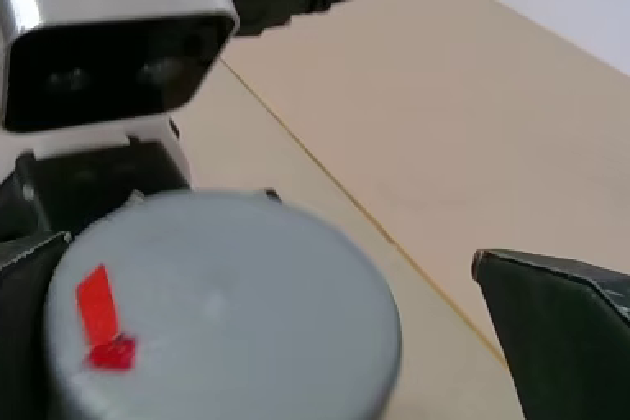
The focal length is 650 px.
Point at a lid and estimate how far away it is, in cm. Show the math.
Position in the image: (225, 324)
Opposite edges: (47, 323), (399, 336)
Apparent span = sqrt((399 - 47)^2 + (336 - 323)^2) = 352 px
Physical span ≈ 4.5 cm
Depth = focal length * physical span / apparent span = 650 * 4.5 / 352 = 8.3 cm
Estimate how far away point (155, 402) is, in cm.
7.2
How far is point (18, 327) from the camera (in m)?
0.074
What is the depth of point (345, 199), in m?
0.431
